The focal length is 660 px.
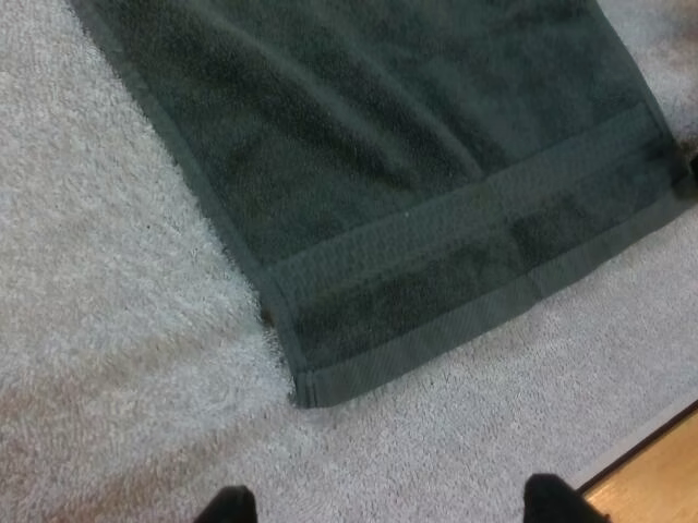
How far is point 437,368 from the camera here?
31.9 centimetres

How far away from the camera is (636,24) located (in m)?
0.416

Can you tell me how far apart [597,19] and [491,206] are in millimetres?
148

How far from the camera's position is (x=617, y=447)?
35.8cm

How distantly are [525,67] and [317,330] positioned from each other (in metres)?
0.190

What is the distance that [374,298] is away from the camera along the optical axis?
0.997 ft

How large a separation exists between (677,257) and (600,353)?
3.45 inches

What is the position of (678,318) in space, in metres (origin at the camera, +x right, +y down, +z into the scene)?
(0.188, 0.027, 0.394)

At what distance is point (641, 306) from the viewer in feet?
1.260

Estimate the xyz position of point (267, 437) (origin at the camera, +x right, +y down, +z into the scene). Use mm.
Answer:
(-39, 70, 281)

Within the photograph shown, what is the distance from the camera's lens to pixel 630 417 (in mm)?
366

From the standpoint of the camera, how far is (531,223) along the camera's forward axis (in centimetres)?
34.7

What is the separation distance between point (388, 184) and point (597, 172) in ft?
0.431

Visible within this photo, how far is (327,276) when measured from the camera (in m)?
0.296

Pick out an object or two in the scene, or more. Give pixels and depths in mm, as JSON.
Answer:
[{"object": "flat towel", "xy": [414, 195], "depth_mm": 320}]
